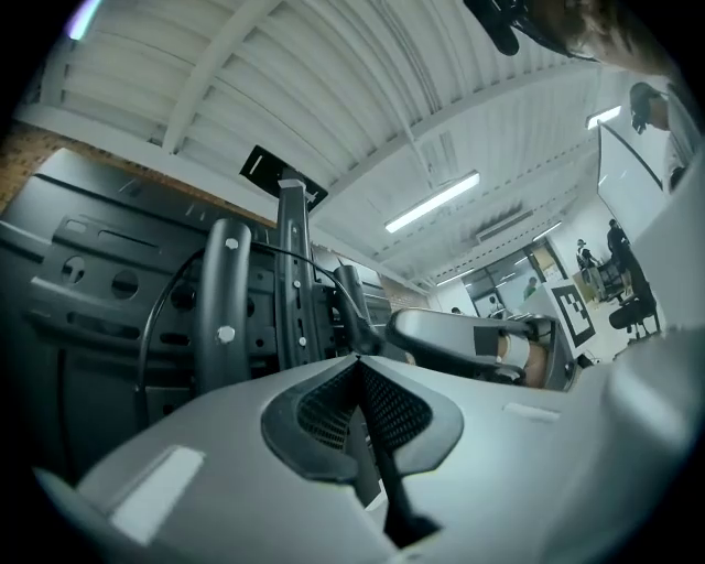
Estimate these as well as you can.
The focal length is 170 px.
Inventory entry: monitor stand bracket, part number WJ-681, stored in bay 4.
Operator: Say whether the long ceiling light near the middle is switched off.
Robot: No, the ceiling light is glowing.
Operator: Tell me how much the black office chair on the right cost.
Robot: I can't tell the chair's price from a photo.
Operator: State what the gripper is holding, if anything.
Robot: The gripper doesn't appear to be holding anything.
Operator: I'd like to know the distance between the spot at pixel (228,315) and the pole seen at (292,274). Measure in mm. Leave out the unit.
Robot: 134
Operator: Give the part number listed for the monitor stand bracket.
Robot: WJ-681
